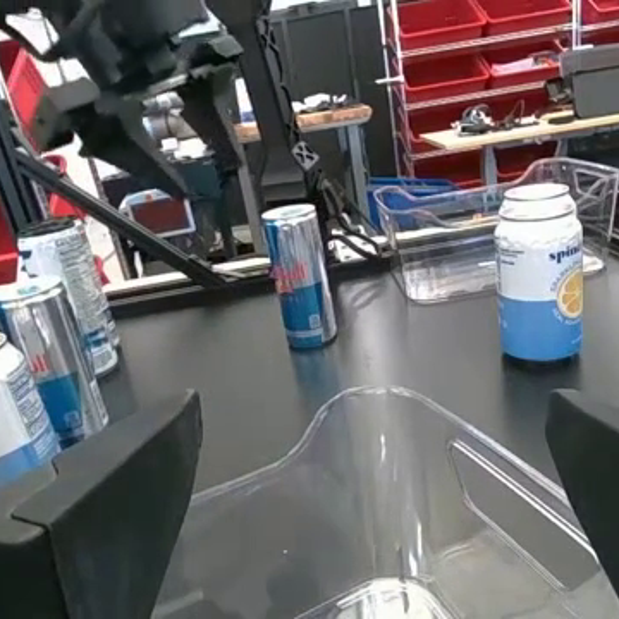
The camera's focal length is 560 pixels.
the slim can located at (296,251) grasp width: 0.051 m
the slim can located at (296,251) measured length: 0.140 m
depth to the slim can located at (296,251): 0.535 m
